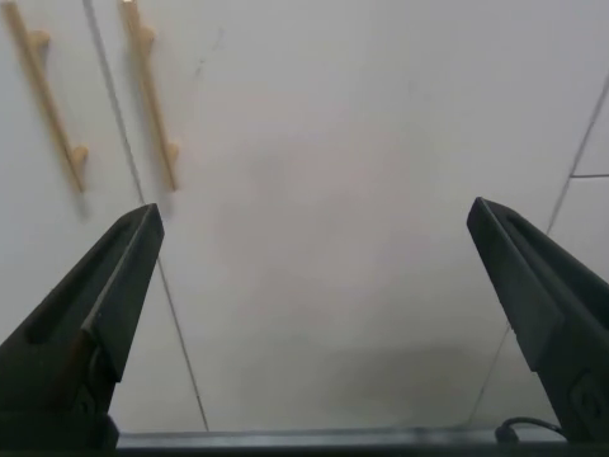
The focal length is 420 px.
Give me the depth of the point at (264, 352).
Approximately 520 millimeters
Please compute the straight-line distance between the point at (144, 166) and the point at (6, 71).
Approximately 121 millimeters
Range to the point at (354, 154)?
Approximately 360 millimeters
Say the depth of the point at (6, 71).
Approximately 303 millimeters
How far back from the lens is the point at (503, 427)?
Approximately 638 millimeters
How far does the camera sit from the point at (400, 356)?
Approximately 531 millimeters
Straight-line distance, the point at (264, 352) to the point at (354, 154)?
Approximately 288 millimeters
